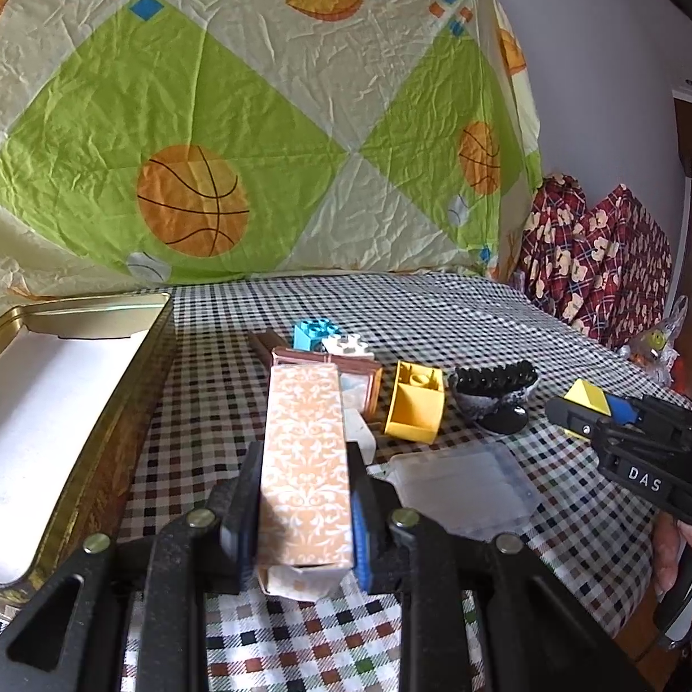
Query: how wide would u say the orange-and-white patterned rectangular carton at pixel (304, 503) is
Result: 1.0 in.
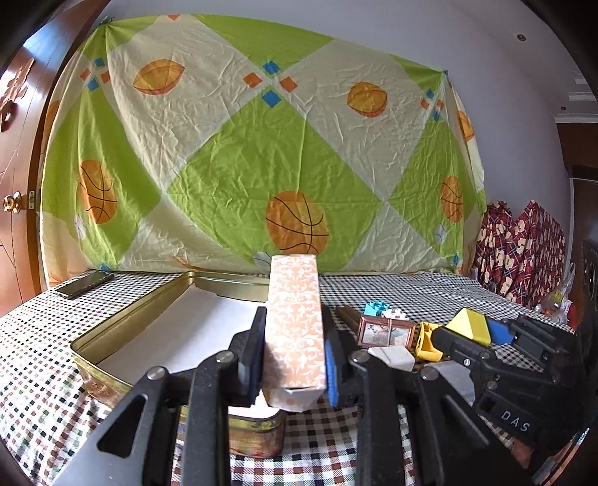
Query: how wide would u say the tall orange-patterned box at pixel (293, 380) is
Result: 1.0 in.
